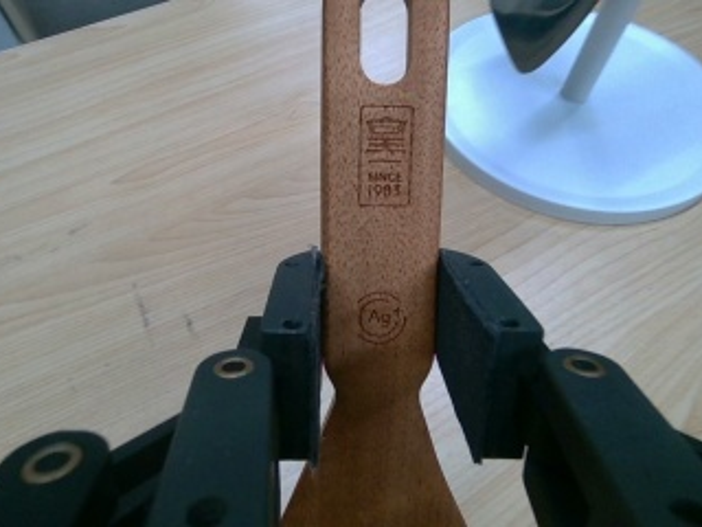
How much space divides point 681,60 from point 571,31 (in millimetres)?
158

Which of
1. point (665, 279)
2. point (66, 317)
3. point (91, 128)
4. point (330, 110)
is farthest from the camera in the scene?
point (91, 128)

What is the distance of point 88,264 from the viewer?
0.877 feet

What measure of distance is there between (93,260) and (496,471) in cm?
24.2

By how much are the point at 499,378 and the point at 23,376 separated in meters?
0.251

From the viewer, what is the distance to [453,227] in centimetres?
28.9

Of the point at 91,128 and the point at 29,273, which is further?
the point at 91,128

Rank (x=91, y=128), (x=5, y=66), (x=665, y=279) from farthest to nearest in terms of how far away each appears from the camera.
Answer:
(x=5, y=66) → (x=91, y=128) → (x=665, y=279)

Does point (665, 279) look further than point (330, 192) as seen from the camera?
Yes

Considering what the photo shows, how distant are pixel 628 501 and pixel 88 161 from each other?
13.49 inches

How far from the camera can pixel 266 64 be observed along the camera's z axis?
1.195ft

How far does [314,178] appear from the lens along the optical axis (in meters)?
0.305

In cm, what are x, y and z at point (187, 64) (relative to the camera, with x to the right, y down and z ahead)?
(-12.7, -15.4, 36.2)

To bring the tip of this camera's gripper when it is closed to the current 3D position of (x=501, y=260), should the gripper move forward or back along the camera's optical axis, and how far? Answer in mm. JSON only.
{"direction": "forward", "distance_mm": 164}

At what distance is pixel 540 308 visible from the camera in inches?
10.33

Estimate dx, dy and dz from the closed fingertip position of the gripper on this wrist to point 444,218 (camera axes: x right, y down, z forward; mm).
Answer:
(52, -35, 178)

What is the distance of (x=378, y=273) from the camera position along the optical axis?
0.092 meters

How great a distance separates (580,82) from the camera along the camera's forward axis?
32.4cm

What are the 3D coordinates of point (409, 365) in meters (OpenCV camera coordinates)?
(0.011, 0.020, 0.093)

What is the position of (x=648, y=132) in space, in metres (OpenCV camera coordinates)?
(0.196, -0.086, 0.322)

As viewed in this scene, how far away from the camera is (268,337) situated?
0.071 metres

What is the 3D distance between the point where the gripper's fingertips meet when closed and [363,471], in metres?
0.040

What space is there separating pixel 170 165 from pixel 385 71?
0.574 feet

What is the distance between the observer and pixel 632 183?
0.298m

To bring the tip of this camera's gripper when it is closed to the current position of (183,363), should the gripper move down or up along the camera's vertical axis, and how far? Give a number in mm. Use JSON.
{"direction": "down", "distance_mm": 43}

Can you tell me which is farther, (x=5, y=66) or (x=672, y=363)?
(x=5, y=66)

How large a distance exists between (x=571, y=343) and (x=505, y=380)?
202mm
